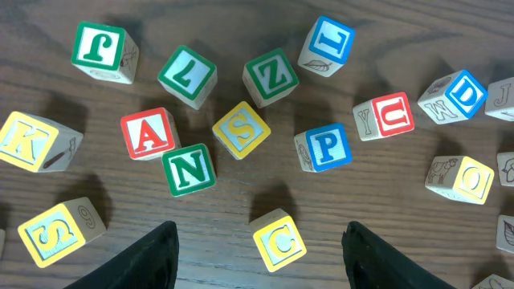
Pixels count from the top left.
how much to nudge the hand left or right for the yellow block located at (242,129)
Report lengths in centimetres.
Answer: left: 1.1 centimetres
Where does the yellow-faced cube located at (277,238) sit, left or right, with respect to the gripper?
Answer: right
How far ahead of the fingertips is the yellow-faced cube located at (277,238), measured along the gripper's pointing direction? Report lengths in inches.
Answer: roughly 2.4 inches
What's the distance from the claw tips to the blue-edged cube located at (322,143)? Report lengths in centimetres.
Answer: roughly 10.9 centimetres
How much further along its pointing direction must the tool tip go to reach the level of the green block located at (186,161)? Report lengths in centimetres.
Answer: roughly 8.0 centimetres
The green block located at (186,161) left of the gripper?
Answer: yes
